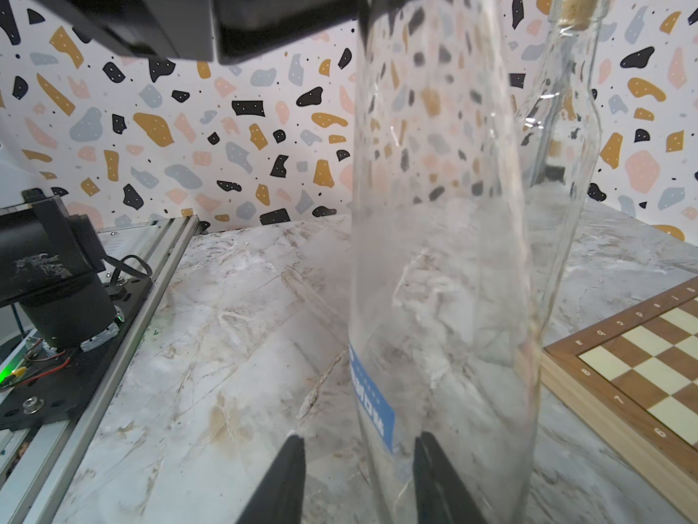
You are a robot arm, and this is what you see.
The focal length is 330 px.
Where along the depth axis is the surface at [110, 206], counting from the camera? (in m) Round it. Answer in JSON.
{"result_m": 0.61}
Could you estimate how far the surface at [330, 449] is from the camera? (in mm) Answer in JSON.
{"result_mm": 243}
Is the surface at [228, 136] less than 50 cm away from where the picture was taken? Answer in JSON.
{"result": false}
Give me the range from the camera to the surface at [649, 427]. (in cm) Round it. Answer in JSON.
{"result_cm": 20}
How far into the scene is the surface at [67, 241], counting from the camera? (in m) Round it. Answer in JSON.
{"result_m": 0.29}
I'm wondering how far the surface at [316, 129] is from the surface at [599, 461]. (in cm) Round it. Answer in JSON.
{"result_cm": 58}
